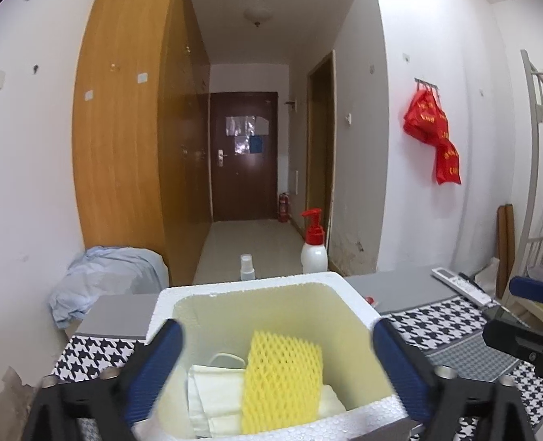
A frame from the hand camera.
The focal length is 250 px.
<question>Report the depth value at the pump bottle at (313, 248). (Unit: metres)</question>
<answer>Around 0.36 m</answer>
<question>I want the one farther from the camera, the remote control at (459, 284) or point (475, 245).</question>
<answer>Point (475, 245)</answer>
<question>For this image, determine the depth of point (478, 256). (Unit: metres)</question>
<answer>Around 1.61 m</answer>
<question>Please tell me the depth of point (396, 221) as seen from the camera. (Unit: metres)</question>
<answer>Around 1.38 m</answer>
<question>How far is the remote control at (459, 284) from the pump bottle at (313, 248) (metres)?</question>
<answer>Around 0.42 m</answer>
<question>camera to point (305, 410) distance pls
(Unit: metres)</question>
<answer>Around 0.15 m</answer>
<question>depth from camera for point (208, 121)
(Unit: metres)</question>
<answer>Around 3.50 m</answer>
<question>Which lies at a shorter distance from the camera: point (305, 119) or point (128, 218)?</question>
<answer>Point (128, 218)</answer>
